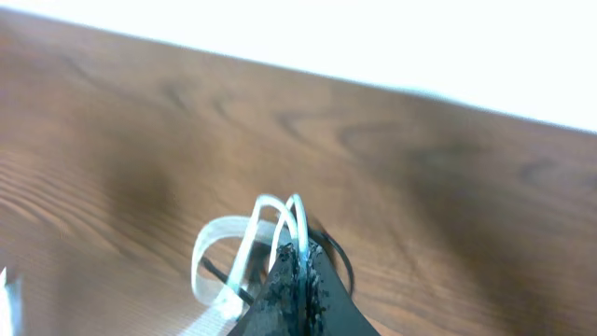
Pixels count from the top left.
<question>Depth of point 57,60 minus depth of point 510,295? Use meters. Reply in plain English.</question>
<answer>0.193 meters behind.</answer>
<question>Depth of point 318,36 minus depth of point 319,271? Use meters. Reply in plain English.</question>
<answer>0.335 meters behind.</answer>
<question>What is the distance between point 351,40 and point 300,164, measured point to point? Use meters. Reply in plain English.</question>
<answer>It's about 0.178 meters.</answer>
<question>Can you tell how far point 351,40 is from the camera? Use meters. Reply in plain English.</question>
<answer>0.399 meters from the camera.</answer>
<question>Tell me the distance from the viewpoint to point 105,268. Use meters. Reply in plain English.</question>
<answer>Looks like 0.375 meters.</answer>
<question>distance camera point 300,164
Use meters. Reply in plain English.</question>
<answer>Close to 0.415 meters.</answer>
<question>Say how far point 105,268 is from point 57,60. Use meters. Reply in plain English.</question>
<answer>Best guess: 0.394 meters.</answer>
